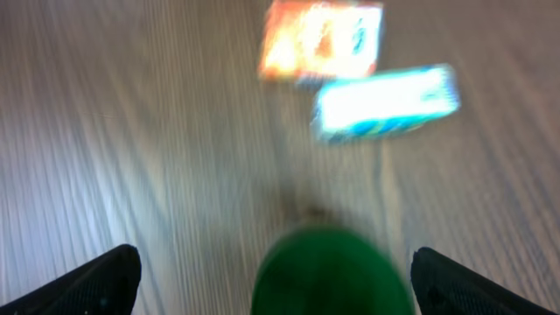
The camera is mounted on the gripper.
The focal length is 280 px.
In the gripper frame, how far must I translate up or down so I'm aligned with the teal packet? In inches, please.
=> Go 1.2 inches up.
